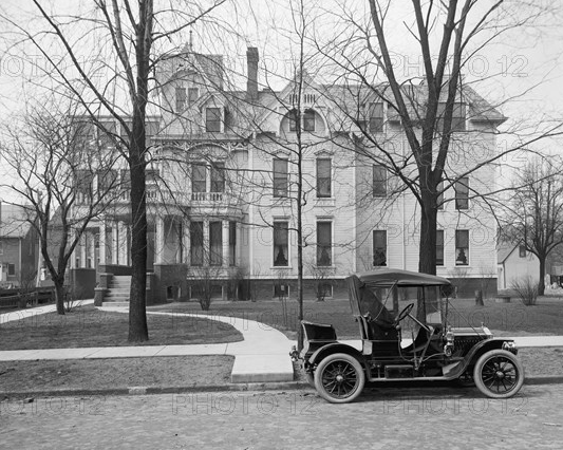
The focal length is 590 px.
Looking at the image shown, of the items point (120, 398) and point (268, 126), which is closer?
point (120, 398)

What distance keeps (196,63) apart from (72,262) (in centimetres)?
3791

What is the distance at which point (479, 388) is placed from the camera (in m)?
9.18

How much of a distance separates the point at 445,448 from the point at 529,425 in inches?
67.2

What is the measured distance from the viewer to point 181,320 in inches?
775

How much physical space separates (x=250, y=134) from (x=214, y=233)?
2140 centimetres

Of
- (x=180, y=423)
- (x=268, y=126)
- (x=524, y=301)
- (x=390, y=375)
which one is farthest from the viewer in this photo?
(x=268, y=126)

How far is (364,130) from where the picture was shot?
13828 millimetres

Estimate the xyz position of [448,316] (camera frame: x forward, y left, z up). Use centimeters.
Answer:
(963, -270, -148)

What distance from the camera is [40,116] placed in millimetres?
14755

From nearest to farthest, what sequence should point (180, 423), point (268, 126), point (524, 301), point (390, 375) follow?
point (180, 423)
point (390, 375)
point (524, 301)
point (268, 126)

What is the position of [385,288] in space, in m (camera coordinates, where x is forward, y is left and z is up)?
(9.33, -1.63, -1.00)

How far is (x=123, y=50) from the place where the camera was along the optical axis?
1185cm

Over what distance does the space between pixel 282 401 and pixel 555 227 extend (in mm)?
34999

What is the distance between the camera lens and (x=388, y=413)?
8201 mm

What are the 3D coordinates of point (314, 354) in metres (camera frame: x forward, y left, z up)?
(9.21, -0.51, -2.01)

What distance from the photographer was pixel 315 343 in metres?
9.52

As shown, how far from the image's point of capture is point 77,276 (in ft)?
105

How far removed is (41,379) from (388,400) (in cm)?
616

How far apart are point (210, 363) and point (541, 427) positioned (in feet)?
20.7

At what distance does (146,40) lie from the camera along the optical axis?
12452 millimetres

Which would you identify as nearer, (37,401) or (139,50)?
(37,401)

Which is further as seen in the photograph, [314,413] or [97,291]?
[97,291]
